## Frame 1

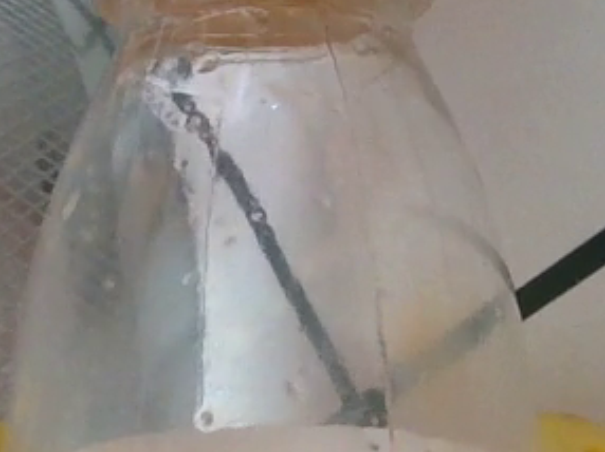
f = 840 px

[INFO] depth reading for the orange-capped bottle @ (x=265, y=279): 7.0 cm
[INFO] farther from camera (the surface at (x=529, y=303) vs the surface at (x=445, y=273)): the surface at (x=529, y=303)
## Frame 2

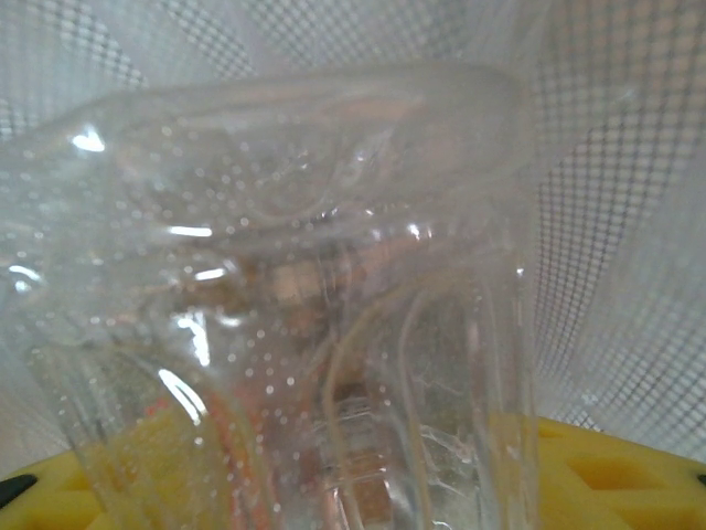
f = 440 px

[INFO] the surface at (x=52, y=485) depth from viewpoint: 6.2 cm
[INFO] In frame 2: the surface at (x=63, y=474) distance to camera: 6.5 cm
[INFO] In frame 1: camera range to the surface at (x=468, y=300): 7.7 cm
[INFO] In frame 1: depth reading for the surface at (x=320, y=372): 6.9 cm
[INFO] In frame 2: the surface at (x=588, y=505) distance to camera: 5.6 cm
